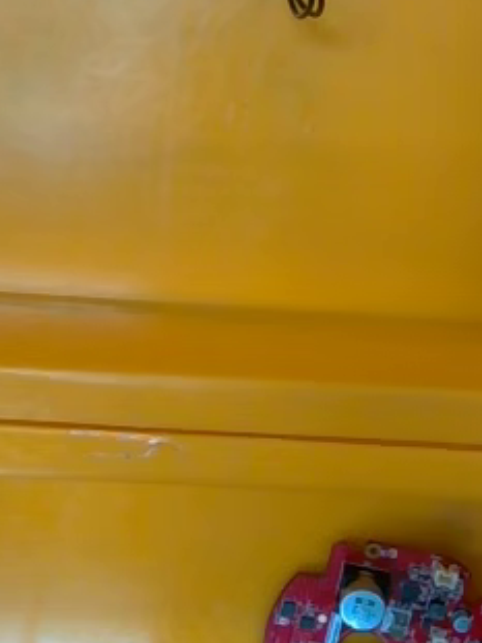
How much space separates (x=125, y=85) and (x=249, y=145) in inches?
1.66

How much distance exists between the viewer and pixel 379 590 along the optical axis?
282mm

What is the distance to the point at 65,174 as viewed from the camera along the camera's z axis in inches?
10.29

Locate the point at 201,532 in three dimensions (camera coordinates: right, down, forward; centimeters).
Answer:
(-1.4, 7.6, 29.0)

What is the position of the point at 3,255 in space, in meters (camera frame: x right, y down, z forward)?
(-0.077, -0.021, 0.266)

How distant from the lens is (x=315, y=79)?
0.257m

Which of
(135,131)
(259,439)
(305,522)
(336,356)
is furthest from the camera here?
(305,522)

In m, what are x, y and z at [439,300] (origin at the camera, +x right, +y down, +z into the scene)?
(0.067, -0.007, 0.274)

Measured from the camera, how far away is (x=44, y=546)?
290 mm

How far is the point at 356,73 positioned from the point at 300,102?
0.019 meters

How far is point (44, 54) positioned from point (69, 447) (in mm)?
121

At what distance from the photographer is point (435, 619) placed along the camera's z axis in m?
0.286

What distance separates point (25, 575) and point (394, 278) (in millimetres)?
169

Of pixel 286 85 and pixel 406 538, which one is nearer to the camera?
pixel 286 85

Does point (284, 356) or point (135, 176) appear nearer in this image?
point (284, 356)

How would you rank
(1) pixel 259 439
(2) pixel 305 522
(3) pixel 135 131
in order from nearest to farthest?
1. (1) pixel 259 439
2. (3) pixel 135 131
3. (2) pixel 305 522

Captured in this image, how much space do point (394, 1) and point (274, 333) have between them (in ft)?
0.353

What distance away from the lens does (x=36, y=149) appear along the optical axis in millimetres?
259

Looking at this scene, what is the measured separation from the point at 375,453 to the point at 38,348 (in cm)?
9.7

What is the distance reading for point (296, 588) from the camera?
0.963ft

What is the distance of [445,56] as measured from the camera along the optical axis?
0.256 metres

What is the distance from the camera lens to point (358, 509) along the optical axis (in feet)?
0.948

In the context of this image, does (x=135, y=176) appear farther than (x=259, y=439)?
Yes
